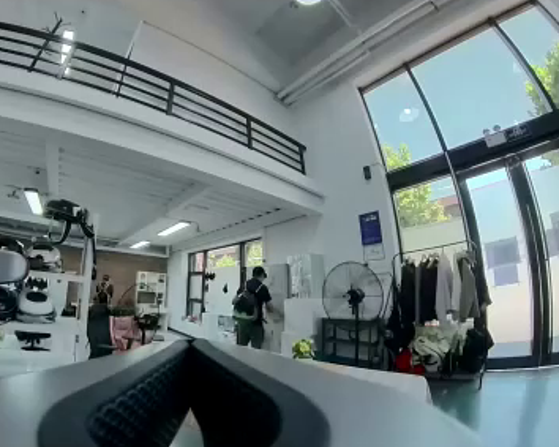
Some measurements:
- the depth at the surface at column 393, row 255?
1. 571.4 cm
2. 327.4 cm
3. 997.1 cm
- 2
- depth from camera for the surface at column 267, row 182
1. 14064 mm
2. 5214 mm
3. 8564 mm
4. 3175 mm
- 4
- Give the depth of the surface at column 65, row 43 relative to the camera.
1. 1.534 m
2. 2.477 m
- 1
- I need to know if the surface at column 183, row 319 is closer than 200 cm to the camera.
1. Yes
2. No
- 2
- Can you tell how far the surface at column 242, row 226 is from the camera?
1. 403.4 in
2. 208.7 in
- 2
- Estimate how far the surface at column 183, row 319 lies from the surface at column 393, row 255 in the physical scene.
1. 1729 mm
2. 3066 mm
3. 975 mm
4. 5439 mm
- 4
